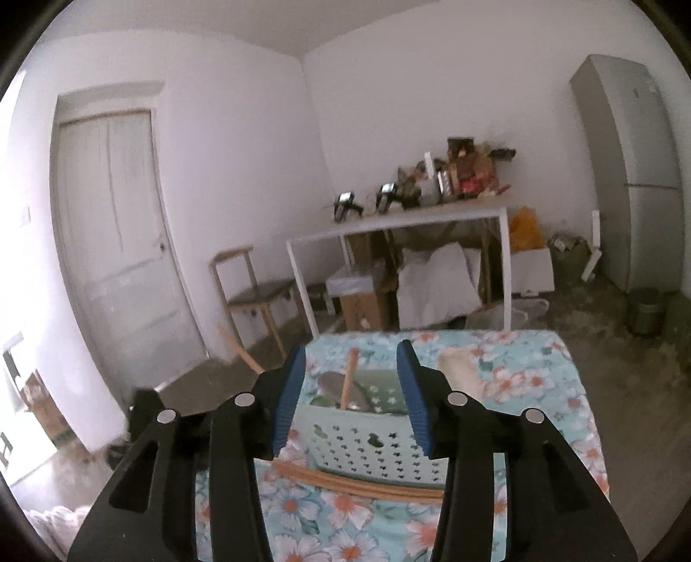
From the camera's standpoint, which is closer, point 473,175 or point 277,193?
point 473,175

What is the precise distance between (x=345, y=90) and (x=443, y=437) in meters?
2.899

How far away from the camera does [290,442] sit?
0.324 m

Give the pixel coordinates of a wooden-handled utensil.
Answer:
(348, 382)

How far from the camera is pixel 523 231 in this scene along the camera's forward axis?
1592mm

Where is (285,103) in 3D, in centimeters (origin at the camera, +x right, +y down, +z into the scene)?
(-67.5, -178.6, 212.5)

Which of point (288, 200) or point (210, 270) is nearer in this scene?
point (210, 270)

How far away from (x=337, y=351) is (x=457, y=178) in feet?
3.951

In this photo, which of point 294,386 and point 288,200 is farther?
point 288,200

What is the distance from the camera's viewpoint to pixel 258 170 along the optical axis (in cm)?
194.7

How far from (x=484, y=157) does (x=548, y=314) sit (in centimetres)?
114.9

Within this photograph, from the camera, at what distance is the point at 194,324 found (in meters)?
1.699

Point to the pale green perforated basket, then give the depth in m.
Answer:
(367,446), 0.224 m

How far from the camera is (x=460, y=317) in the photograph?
5.069ft

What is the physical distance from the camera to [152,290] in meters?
1.438

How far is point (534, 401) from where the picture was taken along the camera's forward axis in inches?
11.27

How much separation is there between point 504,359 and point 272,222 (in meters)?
2.033

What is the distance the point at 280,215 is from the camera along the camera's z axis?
2.153 metres

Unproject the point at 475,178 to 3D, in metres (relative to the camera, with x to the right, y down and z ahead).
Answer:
(0.677, -0.579, 1.276)
